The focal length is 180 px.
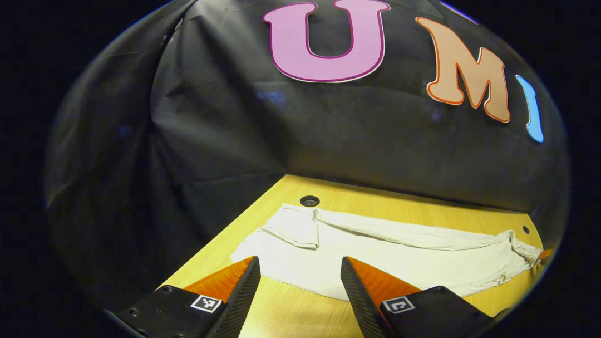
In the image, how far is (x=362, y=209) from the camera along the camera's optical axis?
399 mm

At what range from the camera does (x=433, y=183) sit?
0.37 m

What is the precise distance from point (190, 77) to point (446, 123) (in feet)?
2.17

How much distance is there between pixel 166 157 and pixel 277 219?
0.43 meters

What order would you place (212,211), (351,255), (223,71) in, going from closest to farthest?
(351,255) → (223,71) → (212,211)

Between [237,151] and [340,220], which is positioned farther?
[237,151]

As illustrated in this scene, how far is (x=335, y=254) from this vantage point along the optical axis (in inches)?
11.19

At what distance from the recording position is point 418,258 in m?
0.24

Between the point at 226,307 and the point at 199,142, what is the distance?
510mm

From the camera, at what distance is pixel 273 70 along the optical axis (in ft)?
1.19

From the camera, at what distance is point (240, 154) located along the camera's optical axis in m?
0.51

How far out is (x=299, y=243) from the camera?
30.6 centimetres

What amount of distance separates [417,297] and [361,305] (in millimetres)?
36

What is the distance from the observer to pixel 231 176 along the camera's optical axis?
20.82 inches

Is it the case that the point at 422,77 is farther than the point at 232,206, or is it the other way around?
the point at 232,206

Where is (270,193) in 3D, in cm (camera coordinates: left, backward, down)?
(8.3, -48.2, 7.6)

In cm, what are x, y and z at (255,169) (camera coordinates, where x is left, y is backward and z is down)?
(13.8, -53.5, -0.1)

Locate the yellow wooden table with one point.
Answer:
(294, 332)
